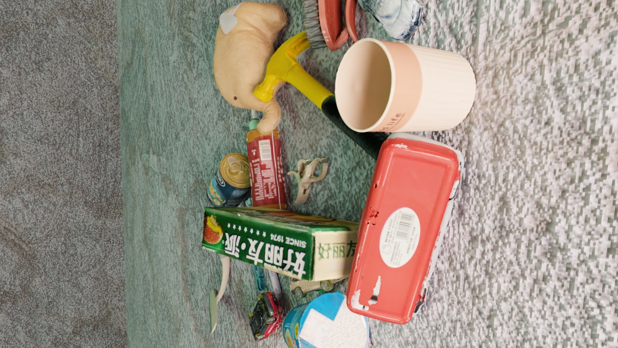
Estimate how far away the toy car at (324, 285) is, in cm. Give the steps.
Endpoints: (290, 278), (345, 279)
Physical size ≈ 7.4 cm
Apparent size = √((345 − 290)² + (279 − 278)²) = 55 px
Focal length ≈ 440 px
Depth = focal length × physical size / apparent size = 440 × 7.4 / 55 = 59.2 cm
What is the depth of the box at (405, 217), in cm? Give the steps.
Endpoints: (429, 139), (374, 319)
Physical size ≈ 19.6 cm
Apparent size = √((429 − 374)² + (319 − 139)²) = 188 px
Depth = focal length × physical size / apparent size = 440 × 19.6 / 188 = 45.9 cm
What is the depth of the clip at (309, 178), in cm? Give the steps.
Endpoints: (327, 159), (294, 201)
Physical size ≈ 7.9 cm
Apparent size = √((327 − 294)² + (201 − 159)²) = 53 px
Depth = focal length × physical size / apparent size = 440 × 7.9 / 53 = 65.6 cm
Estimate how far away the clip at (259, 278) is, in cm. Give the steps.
Endpoints: (257, 266), (261, 290)
Physical size ≈ 4.8 cm
Apparent size = √((261 − 257)² + (290 − 266)²) = 24 px
Depth = focal length × physical size / apparent size = 440 × 4.8 / 24 = 88.0 cm
